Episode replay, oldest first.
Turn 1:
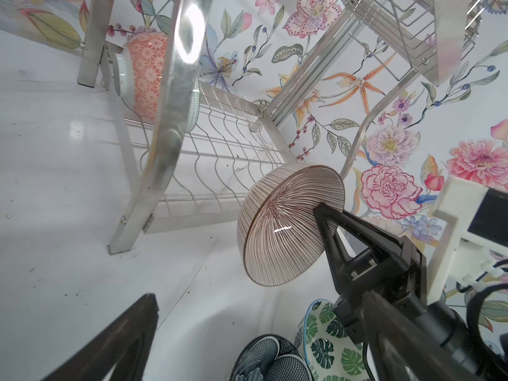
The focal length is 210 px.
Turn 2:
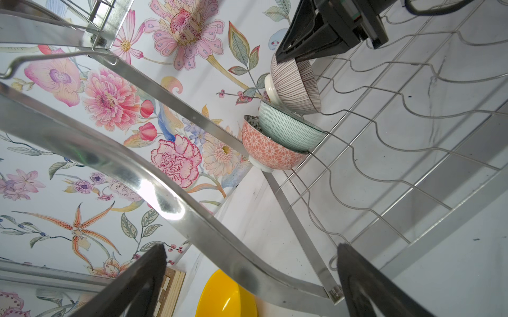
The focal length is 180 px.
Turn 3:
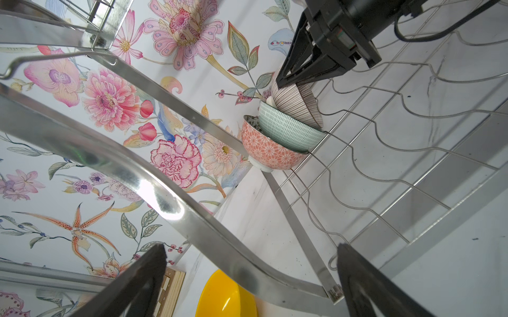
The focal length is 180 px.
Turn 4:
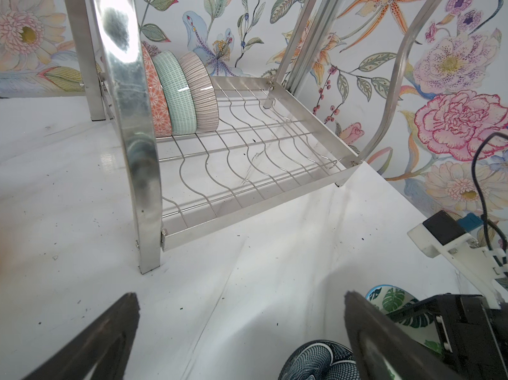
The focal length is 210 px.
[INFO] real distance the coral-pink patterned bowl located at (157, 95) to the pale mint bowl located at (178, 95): 2.9 centimetres
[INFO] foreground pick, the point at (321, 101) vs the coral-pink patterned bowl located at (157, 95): the coral-pink patterned bowl located at (157, 95)
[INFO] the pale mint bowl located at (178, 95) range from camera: 27.0 centimetres
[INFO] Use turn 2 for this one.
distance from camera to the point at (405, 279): 16.4 centimetres
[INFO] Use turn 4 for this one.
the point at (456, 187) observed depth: 50.2 centimetres
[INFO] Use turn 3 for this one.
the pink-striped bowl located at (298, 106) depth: 23.3 centimetres
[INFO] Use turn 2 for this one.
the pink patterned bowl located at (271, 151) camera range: 24.2 centimetres
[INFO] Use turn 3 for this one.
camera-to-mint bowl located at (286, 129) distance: 23.7 centimetres
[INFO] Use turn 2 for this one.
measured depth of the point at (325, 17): 15.2 centimetres
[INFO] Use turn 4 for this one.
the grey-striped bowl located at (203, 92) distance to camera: 28.9 centimetres
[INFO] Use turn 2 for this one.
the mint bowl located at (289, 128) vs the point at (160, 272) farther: the mint bowl located at (289, 128)
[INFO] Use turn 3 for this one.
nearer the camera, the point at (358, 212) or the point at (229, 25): the point at (358, 212)
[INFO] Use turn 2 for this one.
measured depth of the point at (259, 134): 24.0 centimetres
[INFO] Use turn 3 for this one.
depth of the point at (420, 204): 18.0 centimetres
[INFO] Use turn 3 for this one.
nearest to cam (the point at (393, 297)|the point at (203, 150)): the point at (393, 297)
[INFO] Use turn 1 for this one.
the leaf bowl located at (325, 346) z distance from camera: 31.7 centimetres
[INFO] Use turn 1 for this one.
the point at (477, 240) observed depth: 14.5 centimetres
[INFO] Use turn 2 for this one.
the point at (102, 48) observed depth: 24.0 centimetres
